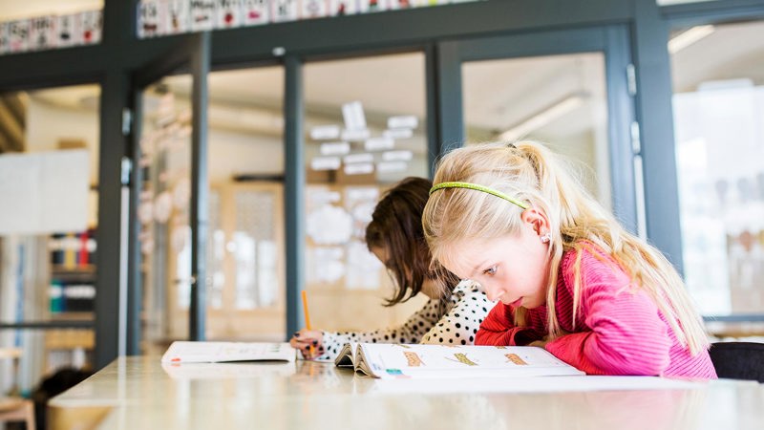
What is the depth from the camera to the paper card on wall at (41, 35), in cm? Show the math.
Edge pixels: (43, 16), (42, 49)
Physical span across the view ≈ 16.8 cm
Span in pixels = sqrt((43 - 42)^2 + (49 - 16)^2) = 33 px
Focal length ≈ 690 px
Distance from the camera = focal length * physical span / span in pixels = 690 * 16.8 / 33 = 351.3 cm
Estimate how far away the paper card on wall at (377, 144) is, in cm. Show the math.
Edge pixels: (364, 145), (394, 143)
Physical span across the view ≈ 13.7 cm
Span in pixels = sqrt((394 - 364)^2 + (145 - 143)^2) = 30 px
Distance from the camera = focal length * physical span / span in pixels = 690 * 13.7 / 30 = 315.1 cm
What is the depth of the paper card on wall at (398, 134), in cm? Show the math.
Edge pixels: (382, 134), (413, 133)
Physical span across the view ≈ 13.6 cm
Span in pixels = sqrt((413 - 382)^2 + (134 - 133)^2) = 31 px
Distance from the camera = focal length * physical span / span in pixels = 690 * 13.6 / 31 = 302.7 cm
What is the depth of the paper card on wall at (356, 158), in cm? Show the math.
Edge pixels: (343, 159), (373, 157)
Physical span across the view ≈ 14.0 cm
Span in pixels = sqrt((373 - 343)^2 + (159 - 157)^2) = 30 px
Distance from the camera = focal length * physical span / span in pixels = 690 * 14.0 / 30 = 322.0 cm
